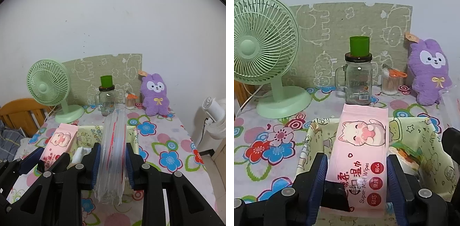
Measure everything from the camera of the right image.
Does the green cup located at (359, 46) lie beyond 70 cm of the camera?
No
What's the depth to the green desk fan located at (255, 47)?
About 32.2 cm
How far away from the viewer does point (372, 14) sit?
About 50.5 cm
